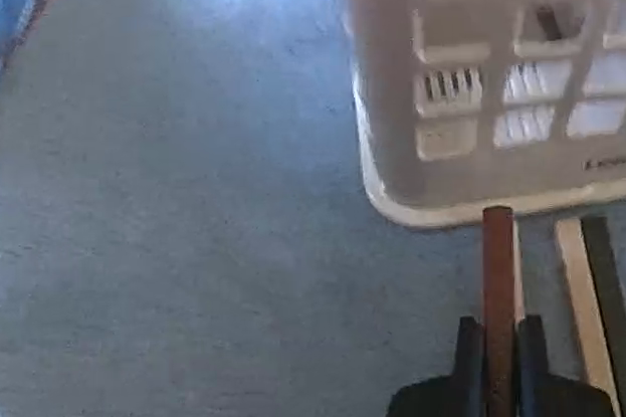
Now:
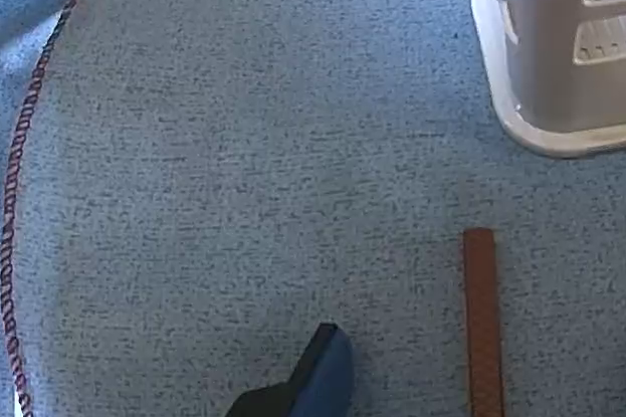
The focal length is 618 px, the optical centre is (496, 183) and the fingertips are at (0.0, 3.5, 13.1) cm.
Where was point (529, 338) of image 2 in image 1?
[373, 388]
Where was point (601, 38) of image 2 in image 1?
[440, 138]
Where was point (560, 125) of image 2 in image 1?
[415, 202]
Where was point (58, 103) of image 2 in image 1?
out of view
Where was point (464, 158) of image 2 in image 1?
[331, 226]
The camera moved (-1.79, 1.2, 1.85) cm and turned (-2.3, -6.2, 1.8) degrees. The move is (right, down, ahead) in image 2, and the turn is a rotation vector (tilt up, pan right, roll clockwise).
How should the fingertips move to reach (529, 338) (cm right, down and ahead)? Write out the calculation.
In image 1: (373, 388)
Lens distortion: too large to triangulate
Depth: about 11.9 cm
Right of the camera = (x - centre x) * depth / focal length = (529 - 496) * 11.9 / 618 = 0.6 cm
Down from the camera = (y - centre y) * depth / focal length = (338 - 183) * 11.9 / 618 = 3.0 cm
From the fingertips = (right, down, depth) - fingertips = (0.6, 3.0, 11.9) - (0.0, 3.5, 13.1) = (0.6, -0.5, -1.2) cm
Between the fingers? yes
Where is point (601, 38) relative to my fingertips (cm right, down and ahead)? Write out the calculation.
In image 1: (440, 138)
Lens distortion: small
Corrected for the turn = (440, 138) rotated by (2.3, 6.2, -1.8) degrees = (505, 114)
Parallax in x = 505 - 601 = -96 px
Pixels from centre = 505 - 496 = 9 px
Depth = (focal length * move right - pixels from centre * move ahead) / parallax = (618 * (-1.79) - 9 * 1.85) / (-96) = (-1106.22 - 16.65) / (-96) = -1122.87 / (-96) = 11.7 cm
Right of the camera = (x - centre x) * depth / focal length = (601 - 496) * 11.7 / 618 = 2.0 cm
Down from the camera = (y - centre y) * depth / focal length = (38 - 183) * 11.7 / 618 = -2.7 cm
From the fingertips = (right, down, depth) - fingertips = (2.0, -2.7, 11.7) - (0.0, 3.5, 13.1) = (2.0, -6.2, -1.4) cm
Between the fingers? no
